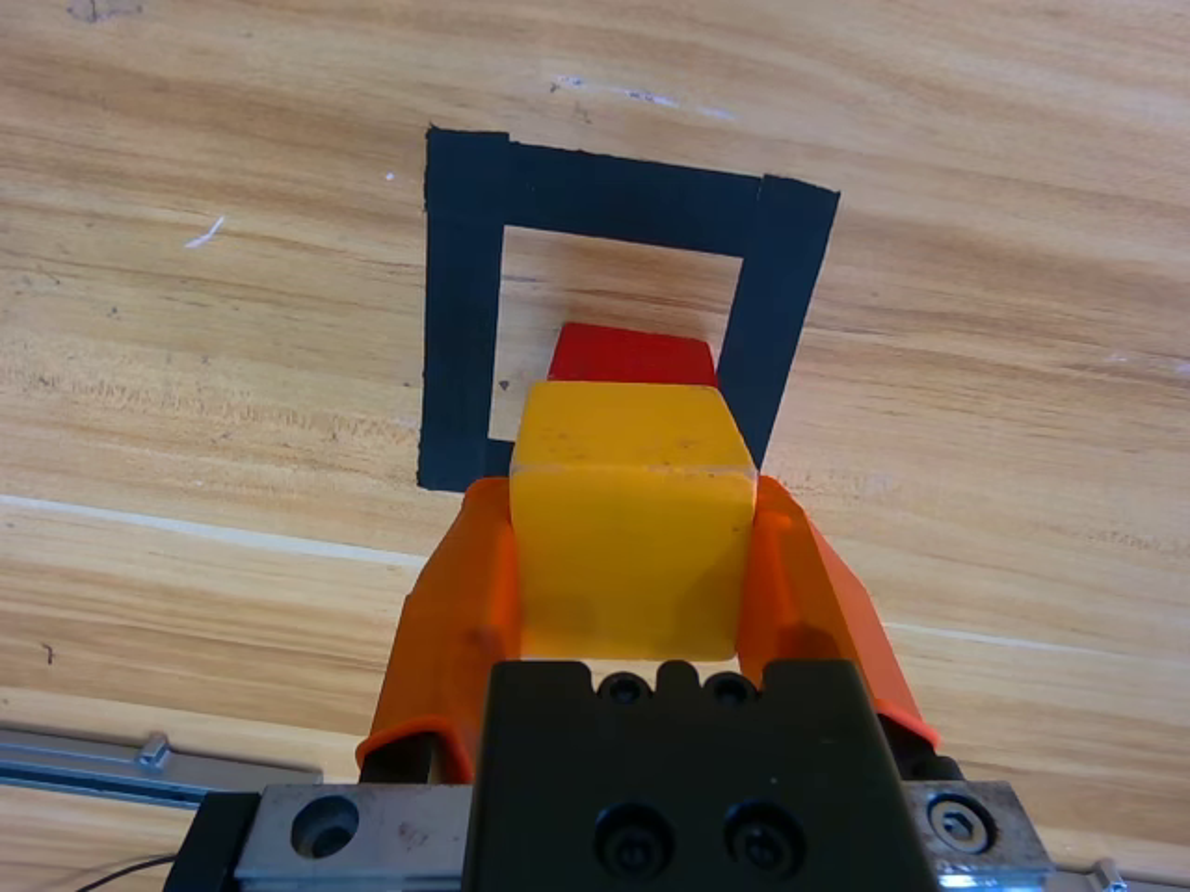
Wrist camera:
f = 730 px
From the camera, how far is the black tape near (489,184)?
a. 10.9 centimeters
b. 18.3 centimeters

b

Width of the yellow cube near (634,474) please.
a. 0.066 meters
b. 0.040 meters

b

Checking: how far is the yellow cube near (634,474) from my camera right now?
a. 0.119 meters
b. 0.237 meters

a

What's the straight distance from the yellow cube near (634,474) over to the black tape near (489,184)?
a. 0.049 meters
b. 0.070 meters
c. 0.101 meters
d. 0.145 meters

c

